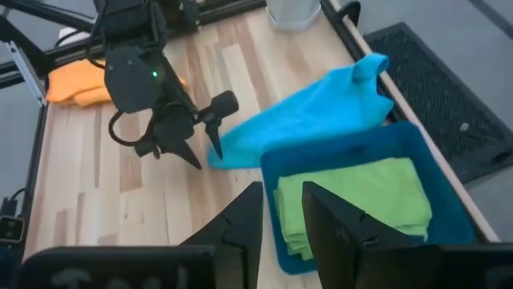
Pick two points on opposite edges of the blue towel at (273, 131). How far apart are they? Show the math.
True size: about 34.2 cm
Endpoints: (208, 159), (376, 89)
Size in the image = sqrt((376 - 208)^2 + (159 - 89)^2) = 182 px
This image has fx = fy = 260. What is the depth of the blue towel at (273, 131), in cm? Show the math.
Depth = focal length * true size / size in the image = 260 * 34.2 / 182 = 48.9 cm
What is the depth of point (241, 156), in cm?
49.1
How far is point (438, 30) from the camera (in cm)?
133.5
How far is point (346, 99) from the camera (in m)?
0.501
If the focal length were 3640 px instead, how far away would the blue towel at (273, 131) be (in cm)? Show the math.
Depth = focal length * true size / size in the image = 3640 * 34.2 / 182 = 684.0 cm
